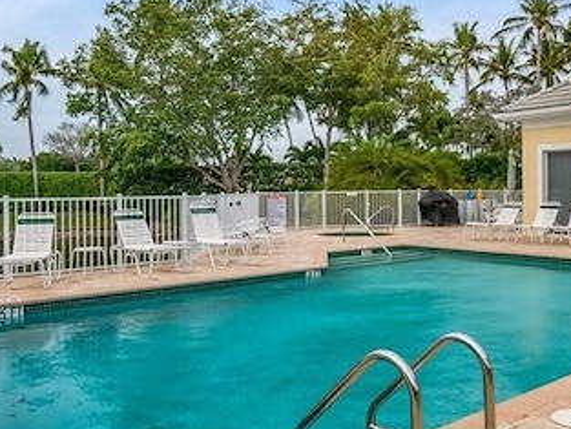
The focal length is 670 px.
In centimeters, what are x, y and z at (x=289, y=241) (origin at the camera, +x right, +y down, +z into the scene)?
(13, 75, 1795)

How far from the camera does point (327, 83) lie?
31.4 meters

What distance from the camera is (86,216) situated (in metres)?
12.2

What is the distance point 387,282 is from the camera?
12.0m

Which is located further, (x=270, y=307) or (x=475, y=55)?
(x=475, y=55)

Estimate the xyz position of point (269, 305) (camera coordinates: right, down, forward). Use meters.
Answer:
(-0.23, 1.37, 9.97)

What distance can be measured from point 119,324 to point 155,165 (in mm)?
18141

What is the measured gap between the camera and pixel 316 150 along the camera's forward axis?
33.7m

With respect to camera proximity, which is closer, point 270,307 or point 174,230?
point 270,307

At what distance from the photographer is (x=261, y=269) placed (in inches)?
482

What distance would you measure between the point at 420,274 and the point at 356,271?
135 centimetres

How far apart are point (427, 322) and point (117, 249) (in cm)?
598

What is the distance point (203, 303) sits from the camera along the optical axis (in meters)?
10.1

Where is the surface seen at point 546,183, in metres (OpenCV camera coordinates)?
(6.86, -0.81, 17.09)

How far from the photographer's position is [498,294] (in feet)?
33.9

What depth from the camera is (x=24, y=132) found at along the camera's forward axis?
39125 millimetres

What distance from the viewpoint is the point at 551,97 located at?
1699cm

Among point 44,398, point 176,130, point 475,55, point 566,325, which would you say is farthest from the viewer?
point 475,55

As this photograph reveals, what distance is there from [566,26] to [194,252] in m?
30.1

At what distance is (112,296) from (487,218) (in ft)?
41.3

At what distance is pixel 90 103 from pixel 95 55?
3274 mm

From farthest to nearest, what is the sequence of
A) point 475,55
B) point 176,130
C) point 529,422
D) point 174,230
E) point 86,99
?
1. point 475,55
2. point 86,99
3. point 176,130
4. point 174,230
5. point 529,422

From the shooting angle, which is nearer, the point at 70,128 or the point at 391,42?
the point at 391,42
